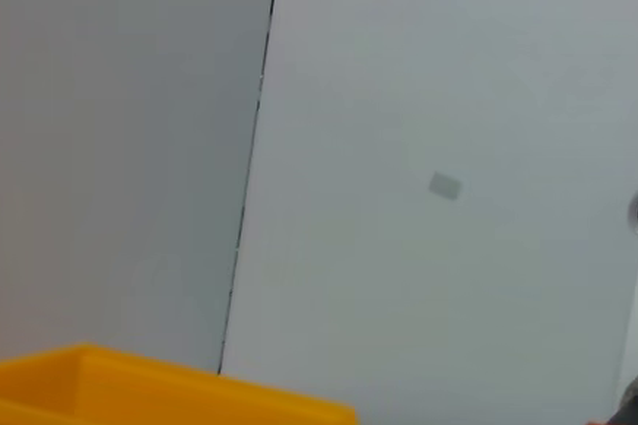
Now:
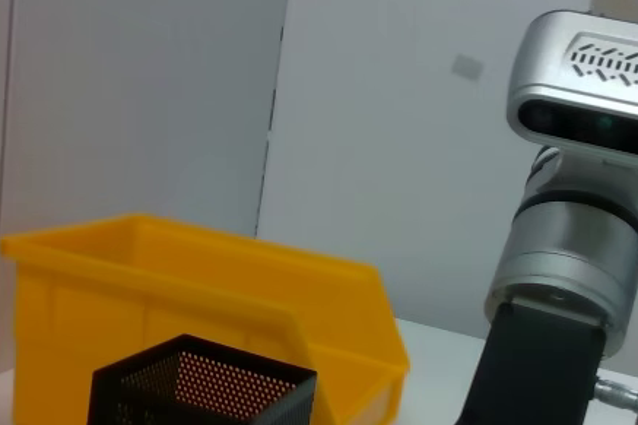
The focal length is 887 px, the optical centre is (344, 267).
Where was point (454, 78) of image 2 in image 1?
[433, 196]
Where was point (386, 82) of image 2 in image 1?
[361, 200]
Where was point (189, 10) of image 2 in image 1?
[153, 124]
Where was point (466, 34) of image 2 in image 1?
[444, 152]
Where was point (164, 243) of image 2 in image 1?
[113, 378]
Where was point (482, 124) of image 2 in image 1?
[462, 244]
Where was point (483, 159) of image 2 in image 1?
[464, 281]
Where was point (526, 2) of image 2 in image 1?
[506, 120]
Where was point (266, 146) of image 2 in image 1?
[234, 265]
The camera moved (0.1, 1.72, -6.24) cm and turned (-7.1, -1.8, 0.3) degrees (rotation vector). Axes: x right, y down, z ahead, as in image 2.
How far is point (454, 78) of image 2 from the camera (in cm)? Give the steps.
In image 1: (433, 196)
Lens distortion: small
Corrected for the turn = (433, 196) rotated by (7.1, 1.8, -0.3) degrees = (462, 83)
Shift in x = 462 - 454 = 8 px, too small to triangulate
Depth by eye ≈ 94.0 cm
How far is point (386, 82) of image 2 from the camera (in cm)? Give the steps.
In image 1: (361, 200)
Lens distortion: small
Corrected for the turn = (361, 200) rotated by (7.1, 1.8, -0.3) degrees = (389, 88)
Shift in y = 88 - 82 = 6 px, too small to triangulate
Depth by eye ≈ 94.8 cm
